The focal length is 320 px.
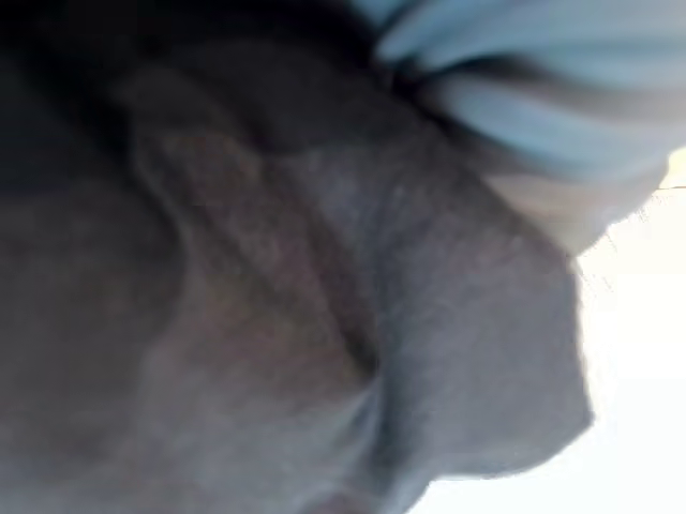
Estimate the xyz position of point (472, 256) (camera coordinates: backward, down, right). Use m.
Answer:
(-0.068, -0.002, 0.025)

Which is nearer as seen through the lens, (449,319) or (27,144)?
(27,144)

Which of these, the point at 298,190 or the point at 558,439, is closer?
the point at 298,190

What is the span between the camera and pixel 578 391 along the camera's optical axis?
0.085 meters

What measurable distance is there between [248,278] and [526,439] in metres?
0.085

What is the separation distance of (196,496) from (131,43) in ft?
0.297

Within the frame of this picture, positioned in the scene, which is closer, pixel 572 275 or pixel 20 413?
pixel 20 413

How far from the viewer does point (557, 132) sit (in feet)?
0.215

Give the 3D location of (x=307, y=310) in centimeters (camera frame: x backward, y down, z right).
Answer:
(-6.6, 0.9, -0.9)

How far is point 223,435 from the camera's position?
0.064 m

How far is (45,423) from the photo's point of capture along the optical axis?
2.02 inches

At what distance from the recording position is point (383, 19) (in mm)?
61

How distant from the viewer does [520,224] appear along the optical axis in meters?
0.070

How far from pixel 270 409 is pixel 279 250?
1.24 inches

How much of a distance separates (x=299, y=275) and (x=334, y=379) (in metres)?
0.022

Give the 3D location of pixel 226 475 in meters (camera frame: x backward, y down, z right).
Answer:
(-0.068, 0.044, -0.026)

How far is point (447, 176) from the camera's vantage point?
0.066m

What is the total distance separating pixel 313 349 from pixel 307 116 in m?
0.046

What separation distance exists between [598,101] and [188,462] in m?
0.105

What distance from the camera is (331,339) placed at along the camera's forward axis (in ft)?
0.221

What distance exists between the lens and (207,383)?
60mm
